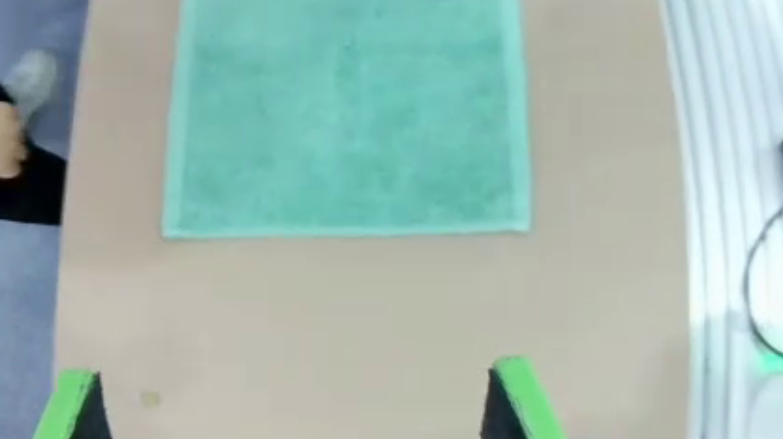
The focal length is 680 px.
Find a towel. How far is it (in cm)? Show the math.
Location: (350, 70)
Edge pixels: (175, 73), (524, 65)
Size in the image = sqrt((524 - 175)**2 + (73 - 65)**2) = 349 px
True size ~ 33.9 cm
Distance from the camera = focal length * true size / size in the image = 680 * 33.9 / 349 = 66.1 cm
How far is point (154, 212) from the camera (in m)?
0.64
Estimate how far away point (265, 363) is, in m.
0.59
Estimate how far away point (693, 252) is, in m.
0.68
